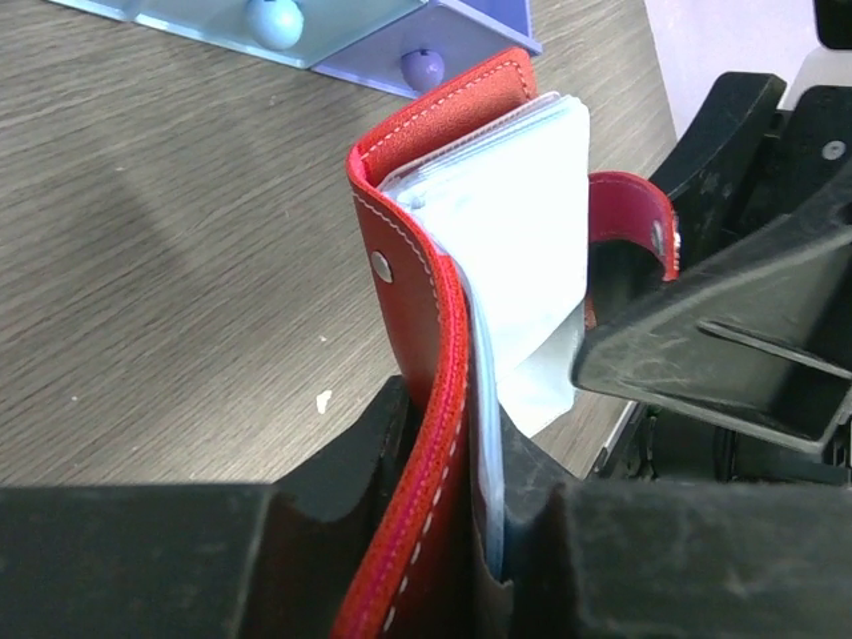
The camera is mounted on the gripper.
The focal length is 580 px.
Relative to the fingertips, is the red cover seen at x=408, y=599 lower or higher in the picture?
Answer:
In the picture, the red cover seen at x=408, y=599 appears lower than the fingertips.
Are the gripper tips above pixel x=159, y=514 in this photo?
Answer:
Yes.
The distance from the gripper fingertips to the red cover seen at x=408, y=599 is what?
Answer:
The distance separating the red cover seen at x=408, y=599 from the fingertips is 3.3 inches.
